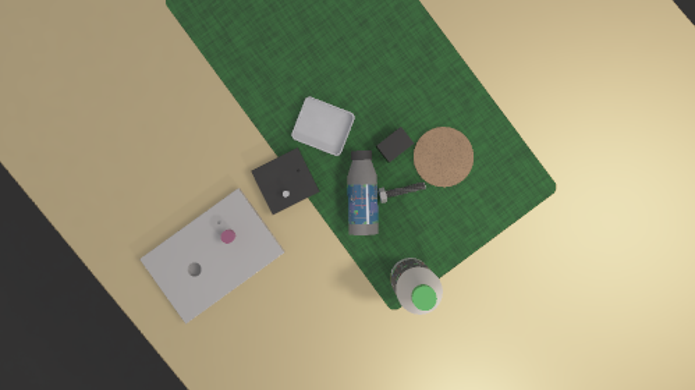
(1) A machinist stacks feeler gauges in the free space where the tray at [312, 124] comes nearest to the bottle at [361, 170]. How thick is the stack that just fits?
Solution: 14 mm
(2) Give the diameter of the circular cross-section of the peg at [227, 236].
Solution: 19 mm
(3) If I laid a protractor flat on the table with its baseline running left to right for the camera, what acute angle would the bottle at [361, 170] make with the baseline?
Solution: 89 deg
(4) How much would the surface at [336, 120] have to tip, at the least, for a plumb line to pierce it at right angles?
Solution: 0 deg
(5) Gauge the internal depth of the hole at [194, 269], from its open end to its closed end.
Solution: 15 mm
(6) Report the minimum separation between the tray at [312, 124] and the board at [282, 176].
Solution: 9 mm
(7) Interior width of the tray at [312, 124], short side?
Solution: 63 mm
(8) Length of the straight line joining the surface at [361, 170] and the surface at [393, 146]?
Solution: 57 mm
